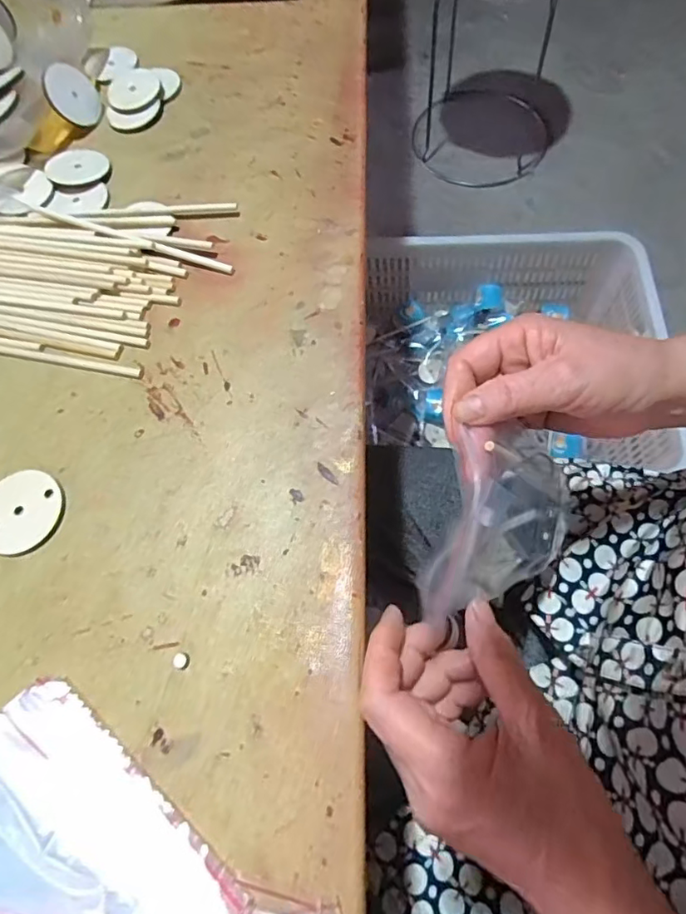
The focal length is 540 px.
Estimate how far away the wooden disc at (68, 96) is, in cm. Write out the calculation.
Opposite edges: (46, 68), (100, 121)
Actual size ≈ 5.6 cm
Size in pixels = √((100 − 46)² + (121 − 68)²) = 76 px
Depth = focal length × actual size / size in pixels = 540 × 5.6 / 76 = 39.8 cm
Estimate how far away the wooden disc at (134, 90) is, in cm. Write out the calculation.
Opposite edges: (106, 93), (162, 92)
Actual size ≈ 4.4 cm
Size in pixels = √((162 − 106)² + (93 − 92)²) = 56 px
Depth = focal length × actual size / size in pixels = 540 × 4.4 / 56 = 42.4 cm
